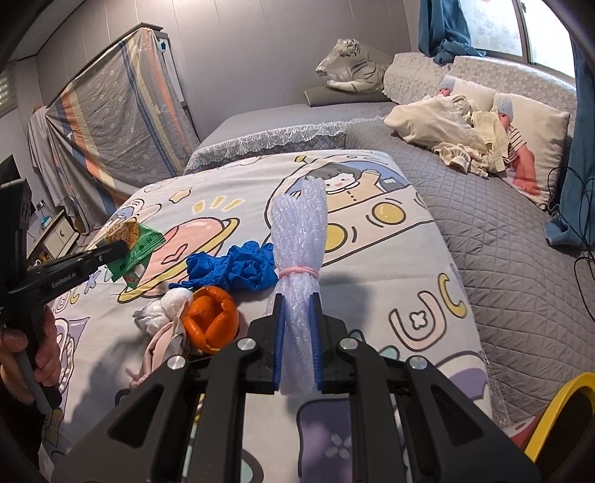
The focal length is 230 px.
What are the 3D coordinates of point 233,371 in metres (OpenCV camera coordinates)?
(-0.021, 0.042, 0.064)

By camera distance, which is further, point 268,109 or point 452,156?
point 268,109

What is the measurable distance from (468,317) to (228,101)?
2.304 meters

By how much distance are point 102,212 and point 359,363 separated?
9.051ft

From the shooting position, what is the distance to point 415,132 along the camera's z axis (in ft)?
2.329

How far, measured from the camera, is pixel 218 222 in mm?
333

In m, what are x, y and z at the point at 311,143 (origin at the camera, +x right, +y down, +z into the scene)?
(0.080, -0.545, 1.181)

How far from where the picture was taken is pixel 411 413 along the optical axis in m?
0.050

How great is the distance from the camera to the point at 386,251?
0.763 feet

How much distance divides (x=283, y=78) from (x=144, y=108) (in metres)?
1.251

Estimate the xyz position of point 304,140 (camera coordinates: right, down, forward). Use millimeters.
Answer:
(39, -556, 1176)

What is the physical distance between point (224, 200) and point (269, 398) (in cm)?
32.4

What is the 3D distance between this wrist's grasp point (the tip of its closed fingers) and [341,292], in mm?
88

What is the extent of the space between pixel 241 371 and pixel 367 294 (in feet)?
0.512

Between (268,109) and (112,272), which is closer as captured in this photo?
(112,272)

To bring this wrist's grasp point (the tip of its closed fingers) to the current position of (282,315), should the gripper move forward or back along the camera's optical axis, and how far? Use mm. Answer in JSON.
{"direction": "back", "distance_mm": 29}

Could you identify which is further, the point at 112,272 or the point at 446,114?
the point at 446,114

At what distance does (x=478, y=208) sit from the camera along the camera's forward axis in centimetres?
44.0

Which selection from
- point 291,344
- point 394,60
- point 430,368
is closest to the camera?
point 430,368

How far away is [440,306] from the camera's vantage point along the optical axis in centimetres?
17.5

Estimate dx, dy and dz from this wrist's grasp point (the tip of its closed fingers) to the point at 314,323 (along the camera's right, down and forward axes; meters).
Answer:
(0.007, 0.001, -0.030)

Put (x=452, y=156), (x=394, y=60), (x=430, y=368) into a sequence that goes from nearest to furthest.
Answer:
1. (x=430, y=368)
2. (x=452, y=156)
3. (x=394, y=60)

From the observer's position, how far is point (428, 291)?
7.44 inches

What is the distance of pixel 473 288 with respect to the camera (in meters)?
0.358

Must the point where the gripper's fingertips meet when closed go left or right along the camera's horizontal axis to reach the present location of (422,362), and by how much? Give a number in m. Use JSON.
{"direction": "right", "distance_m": 0.044}

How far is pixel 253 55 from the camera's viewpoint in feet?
4.996

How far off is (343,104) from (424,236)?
1.732m
